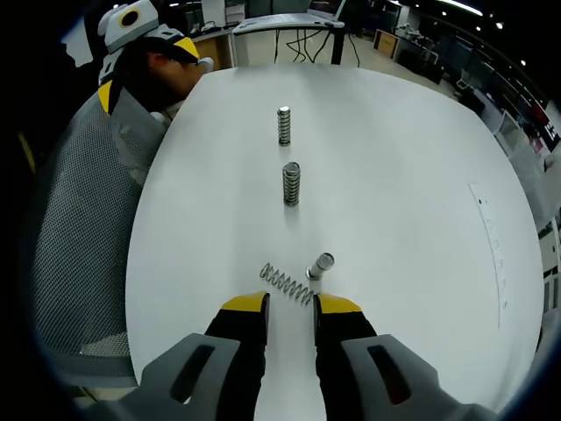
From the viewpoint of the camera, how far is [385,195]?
20.9cm

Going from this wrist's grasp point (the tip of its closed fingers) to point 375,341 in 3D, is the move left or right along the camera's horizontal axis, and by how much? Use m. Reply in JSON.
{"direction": "right", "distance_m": 0.028}

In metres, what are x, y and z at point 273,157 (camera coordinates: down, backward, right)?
(-0.074, -0.233, -0.018)

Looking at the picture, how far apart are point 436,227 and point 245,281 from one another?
0.245 meters

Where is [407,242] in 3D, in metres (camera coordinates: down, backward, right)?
(0.033, -0.182, 0.138)

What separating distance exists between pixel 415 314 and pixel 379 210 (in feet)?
0.426

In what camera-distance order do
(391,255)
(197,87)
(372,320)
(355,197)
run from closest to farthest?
(372,320) → (391,255) → (355,197) → (197,87)

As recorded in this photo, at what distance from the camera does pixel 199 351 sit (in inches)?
1.96

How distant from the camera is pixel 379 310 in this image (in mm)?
152

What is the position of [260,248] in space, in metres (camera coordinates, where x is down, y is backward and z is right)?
(0.034, -0.181, -0.027)

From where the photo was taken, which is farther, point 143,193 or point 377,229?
point 143,193

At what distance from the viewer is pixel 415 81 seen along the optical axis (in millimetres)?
2262

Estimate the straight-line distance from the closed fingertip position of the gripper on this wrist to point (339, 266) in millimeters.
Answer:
68

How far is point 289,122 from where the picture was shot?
20.9 centimetres

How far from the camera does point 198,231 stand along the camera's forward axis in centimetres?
18.8

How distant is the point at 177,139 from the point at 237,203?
0.606ft

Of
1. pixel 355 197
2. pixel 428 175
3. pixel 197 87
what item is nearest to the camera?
pixel 355 197

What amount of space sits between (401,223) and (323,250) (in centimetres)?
10.4

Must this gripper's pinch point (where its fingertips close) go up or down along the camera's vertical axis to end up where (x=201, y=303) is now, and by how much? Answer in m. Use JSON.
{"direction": "down", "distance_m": 0.027}

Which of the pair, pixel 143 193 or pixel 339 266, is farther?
pixel 143 193

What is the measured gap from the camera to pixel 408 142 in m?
0.258

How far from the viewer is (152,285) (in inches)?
6.23

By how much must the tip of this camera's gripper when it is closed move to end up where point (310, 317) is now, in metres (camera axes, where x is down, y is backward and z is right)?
(0.034, -0.026, 0.017)

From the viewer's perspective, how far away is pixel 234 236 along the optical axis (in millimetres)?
186

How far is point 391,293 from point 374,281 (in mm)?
24

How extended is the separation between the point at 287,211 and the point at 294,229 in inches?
0.84

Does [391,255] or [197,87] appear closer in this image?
[391,255]
